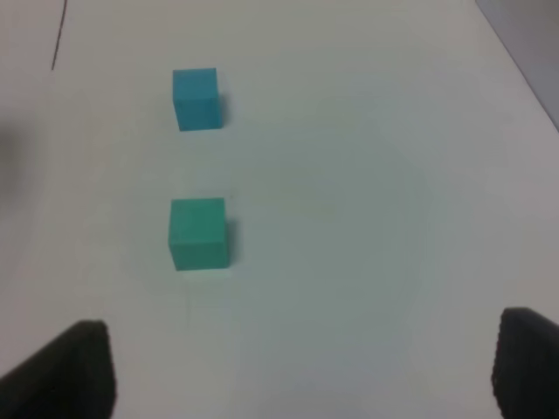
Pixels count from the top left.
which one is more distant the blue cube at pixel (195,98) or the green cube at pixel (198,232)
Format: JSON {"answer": "blue cube"}
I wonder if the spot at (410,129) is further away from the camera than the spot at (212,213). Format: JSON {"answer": true}
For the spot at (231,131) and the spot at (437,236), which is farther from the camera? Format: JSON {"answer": "spot at (231,131)"}
